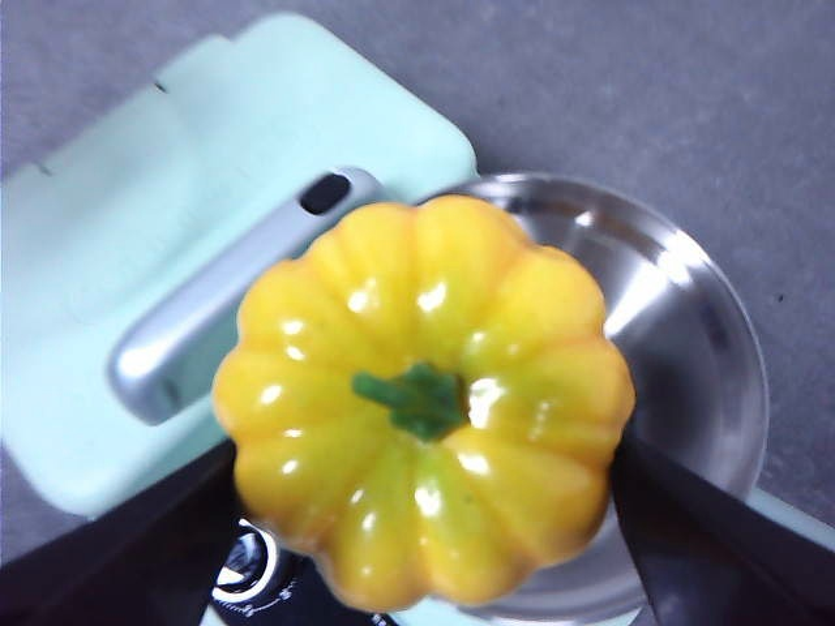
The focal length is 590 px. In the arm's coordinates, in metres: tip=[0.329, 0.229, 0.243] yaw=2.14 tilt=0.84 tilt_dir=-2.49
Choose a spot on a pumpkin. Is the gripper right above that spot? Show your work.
Pumpkin: at (423, 398)
Going straight down, the gripper lands at: (432, 452)
Error right in the image ≈ -0.001 m
Error up in the image ≈ 0.003 m
Image right, in the arm's axes = (cos(yaw), sin(yaw)) = (cos(2.14), sin(2.14)) = (-0.539, 0.842)
Image up, in the arm's axes = (-sin(yaw), cos(yaw)) = (-0.842, -0.539)
Move = error right × image right + error up × image up = -0.001 × (-0.539, 0.842) + 0.003 × (-0.842, -0.539) = (-0.002, -0.002) m
Target = tip + move = (0.329, 0.229) + (-0.002, -0.002) = (0.327, 0.227) m
Length of the move = √((-0.002)² + (-0.002)²) = 0.003 m
Lined up (within 0.02 m)? 0.003 < 0.02, so yes
